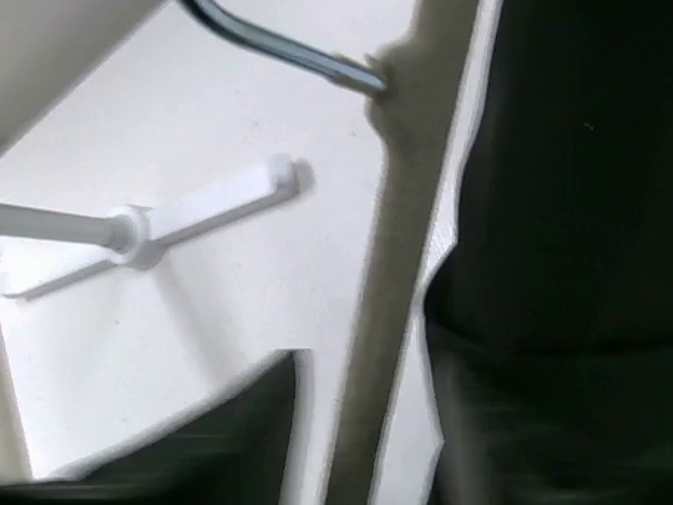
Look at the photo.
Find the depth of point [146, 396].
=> approx. 53.8 cm
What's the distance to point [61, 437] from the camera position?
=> approx. 59.0 cm
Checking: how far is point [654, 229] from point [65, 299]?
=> approx. 60.4 cm
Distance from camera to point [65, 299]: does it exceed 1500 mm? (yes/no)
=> no
